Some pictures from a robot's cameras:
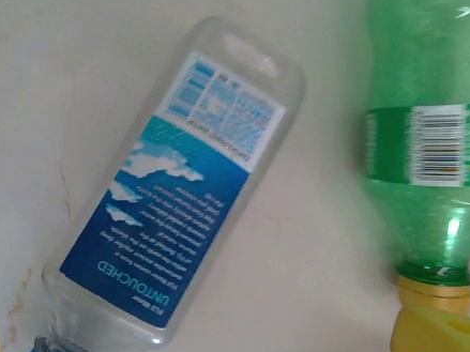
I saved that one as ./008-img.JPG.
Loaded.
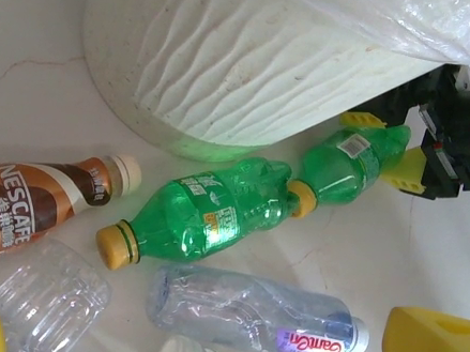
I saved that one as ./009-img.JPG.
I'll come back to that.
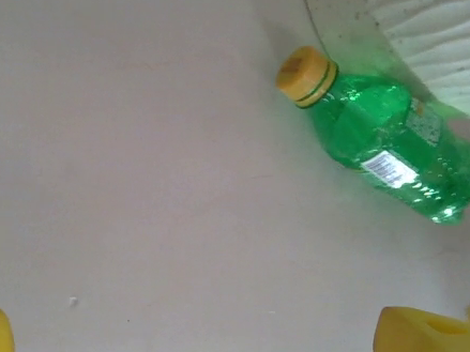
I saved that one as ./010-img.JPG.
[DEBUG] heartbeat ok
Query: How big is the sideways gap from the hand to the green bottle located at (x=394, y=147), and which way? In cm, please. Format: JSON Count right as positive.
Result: {"right_cm": 11.5}
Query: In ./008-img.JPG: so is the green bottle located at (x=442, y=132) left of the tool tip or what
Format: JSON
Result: {"value": false}
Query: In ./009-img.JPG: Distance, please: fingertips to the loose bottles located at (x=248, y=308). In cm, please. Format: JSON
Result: {"value_cm": 21.8}
